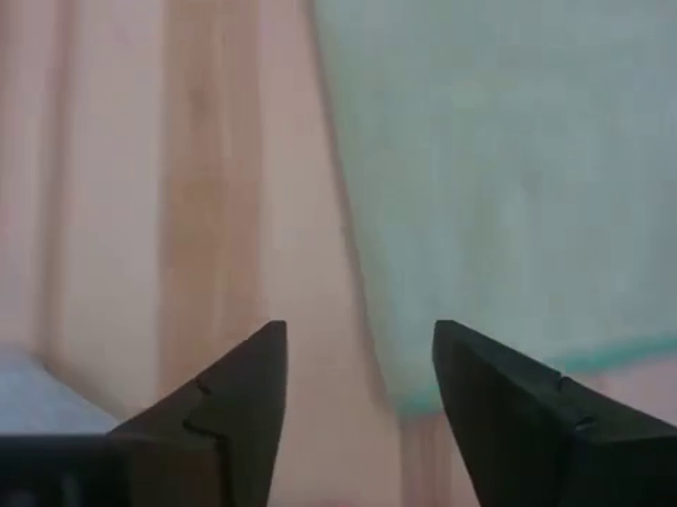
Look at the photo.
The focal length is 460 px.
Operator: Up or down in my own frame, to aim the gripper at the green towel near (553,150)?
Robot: It's up in the gripper's frame.
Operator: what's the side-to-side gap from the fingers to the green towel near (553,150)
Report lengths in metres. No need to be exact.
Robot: That's 0.09 metres right.
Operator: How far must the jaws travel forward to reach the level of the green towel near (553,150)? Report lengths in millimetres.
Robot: It's 106 millimetres.
